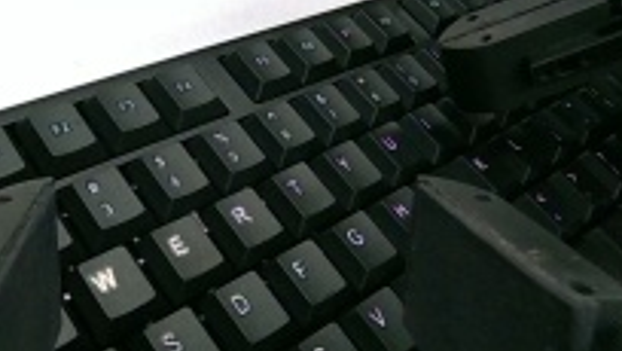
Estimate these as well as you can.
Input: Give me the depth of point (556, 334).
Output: ~7.7 centimeters.
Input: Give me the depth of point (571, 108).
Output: ~24.4 centimeters.
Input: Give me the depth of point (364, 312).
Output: ~15.7 centimeters.
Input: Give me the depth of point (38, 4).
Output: ~20.4 centimeters.
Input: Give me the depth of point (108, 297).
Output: ~13.1 centimeters.
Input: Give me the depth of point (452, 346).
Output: ~9.6 centimeters.
